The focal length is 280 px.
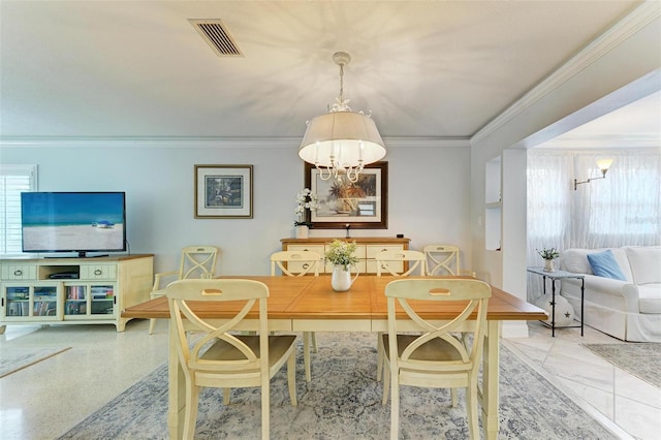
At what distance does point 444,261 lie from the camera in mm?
3598

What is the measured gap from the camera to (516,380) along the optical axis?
2205mm

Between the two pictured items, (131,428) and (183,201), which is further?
(183,201)

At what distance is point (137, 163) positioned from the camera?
13.2 feet

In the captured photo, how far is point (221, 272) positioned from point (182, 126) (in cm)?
199

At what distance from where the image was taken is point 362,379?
2219 millimetres

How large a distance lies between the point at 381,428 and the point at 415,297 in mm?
953

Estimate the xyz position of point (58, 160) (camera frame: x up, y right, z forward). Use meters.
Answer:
(0.84, -3.85, 4.02)

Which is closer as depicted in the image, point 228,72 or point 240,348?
point 240,348

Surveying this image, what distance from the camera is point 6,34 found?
1.81m

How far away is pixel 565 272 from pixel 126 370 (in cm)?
474

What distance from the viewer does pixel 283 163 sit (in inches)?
158

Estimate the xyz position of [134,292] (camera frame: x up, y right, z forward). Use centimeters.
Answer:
(-92, -246, 357)

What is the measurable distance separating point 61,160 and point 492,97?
5509 millimetres

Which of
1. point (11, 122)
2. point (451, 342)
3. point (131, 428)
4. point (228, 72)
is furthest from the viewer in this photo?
point (11, 122)

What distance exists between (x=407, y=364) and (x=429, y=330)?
0.23 meters

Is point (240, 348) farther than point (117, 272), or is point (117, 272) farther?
point (117, 272)

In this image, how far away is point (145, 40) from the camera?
6.14ft

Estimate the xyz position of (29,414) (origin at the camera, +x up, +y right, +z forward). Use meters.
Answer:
(-1.26, -1.95, 1.84)

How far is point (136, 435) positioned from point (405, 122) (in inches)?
140

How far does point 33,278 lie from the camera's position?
329cm

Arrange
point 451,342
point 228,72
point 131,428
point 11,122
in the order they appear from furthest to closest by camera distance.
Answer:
point 11,122
point 228,72
point 131,428
point 451,342

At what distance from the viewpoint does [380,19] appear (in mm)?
1641
